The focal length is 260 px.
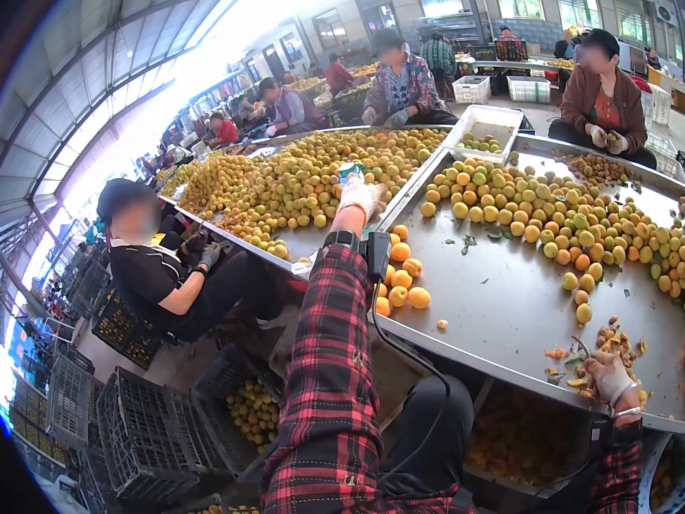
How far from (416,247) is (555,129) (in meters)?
1.081

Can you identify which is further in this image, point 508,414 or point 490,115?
point 490,115

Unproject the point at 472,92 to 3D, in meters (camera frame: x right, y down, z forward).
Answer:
(1.697, -2.292, 2.779)

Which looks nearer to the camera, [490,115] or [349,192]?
[349,192]

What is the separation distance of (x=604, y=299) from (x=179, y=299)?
54.40 inches

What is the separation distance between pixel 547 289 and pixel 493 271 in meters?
0.162

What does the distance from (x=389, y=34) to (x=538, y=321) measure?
158.5cm

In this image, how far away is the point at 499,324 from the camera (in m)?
0.517

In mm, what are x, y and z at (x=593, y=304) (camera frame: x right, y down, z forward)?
(623, 119, 429)

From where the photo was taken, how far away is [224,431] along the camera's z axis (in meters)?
0.922

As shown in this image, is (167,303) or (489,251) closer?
(489,251)

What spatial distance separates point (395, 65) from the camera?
1369 millimetres

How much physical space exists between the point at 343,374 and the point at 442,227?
2.296 feet

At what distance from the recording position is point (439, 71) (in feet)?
9.768

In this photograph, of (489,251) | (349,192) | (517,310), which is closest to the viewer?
(349,192)

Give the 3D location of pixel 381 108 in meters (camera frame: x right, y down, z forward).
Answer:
(0.257, -1.090, 1.702)

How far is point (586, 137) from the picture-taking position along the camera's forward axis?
2.579 feet

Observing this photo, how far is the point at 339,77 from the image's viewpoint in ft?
13.020

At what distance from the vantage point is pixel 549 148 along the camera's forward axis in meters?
0.890

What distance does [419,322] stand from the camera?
618 mm

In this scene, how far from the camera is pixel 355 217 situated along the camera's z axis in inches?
15.71

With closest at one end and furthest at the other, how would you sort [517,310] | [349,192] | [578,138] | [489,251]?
[349,192]
[517,310]
[489,251]
[578,138]

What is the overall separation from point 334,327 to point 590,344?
592 millimetres
